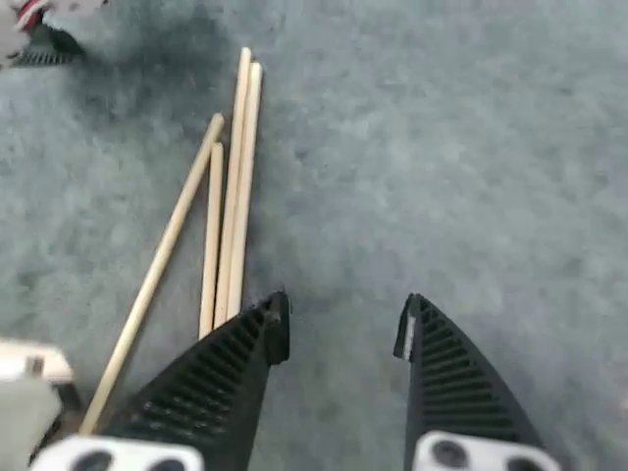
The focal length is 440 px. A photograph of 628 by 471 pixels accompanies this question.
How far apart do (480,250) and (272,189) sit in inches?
4.41

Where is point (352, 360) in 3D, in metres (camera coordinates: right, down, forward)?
(0.021, 0.062, 0.214)

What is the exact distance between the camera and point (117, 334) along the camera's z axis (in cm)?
21.6

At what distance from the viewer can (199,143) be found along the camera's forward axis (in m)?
0.244

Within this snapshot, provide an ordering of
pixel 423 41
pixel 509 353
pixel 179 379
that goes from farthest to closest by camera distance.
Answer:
pixel 423 41
pixel 509 353
pixel 179 379

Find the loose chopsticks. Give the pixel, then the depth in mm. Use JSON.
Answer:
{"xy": [231, 196], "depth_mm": 228}

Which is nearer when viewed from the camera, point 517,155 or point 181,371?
point 181,371

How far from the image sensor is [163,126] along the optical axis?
0.247 metres

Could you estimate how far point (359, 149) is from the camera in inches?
9.57

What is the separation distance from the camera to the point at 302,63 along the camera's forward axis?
0.259m

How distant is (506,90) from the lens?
0.829ft

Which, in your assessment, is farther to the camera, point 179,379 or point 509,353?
point 509,353

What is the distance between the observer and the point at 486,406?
8.6 cm

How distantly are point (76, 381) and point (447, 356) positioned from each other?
18.3 centimetres

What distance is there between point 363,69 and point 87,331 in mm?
202

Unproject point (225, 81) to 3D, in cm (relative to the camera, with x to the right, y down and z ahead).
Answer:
(-4.8, -8.5, 25.5)

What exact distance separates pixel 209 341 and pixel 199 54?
8.11 inches

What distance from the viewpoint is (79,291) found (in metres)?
0.223
